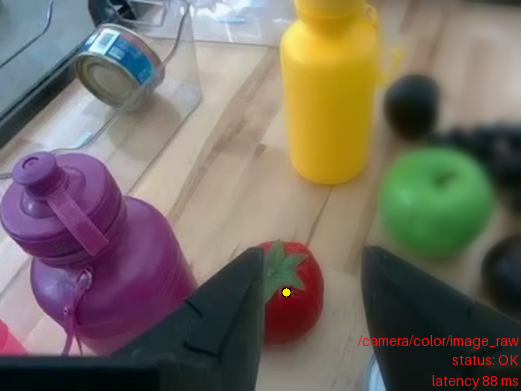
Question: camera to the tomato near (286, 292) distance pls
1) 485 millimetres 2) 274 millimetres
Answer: 2

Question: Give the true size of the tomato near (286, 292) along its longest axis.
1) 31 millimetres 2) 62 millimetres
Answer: 2

